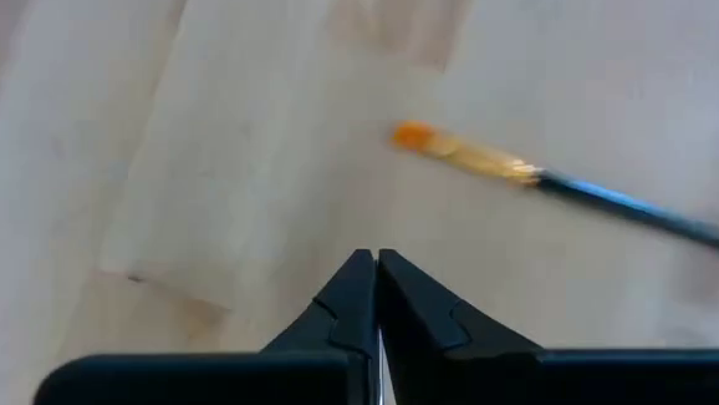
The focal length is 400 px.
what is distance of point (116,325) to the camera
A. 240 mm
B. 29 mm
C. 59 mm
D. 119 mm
D
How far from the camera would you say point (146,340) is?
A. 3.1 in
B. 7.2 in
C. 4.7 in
C
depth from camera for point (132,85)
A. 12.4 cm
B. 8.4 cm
A
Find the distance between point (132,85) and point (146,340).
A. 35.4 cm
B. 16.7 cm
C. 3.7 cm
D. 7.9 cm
D
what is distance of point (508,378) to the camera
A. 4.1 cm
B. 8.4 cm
A
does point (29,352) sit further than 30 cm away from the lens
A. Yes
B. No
B
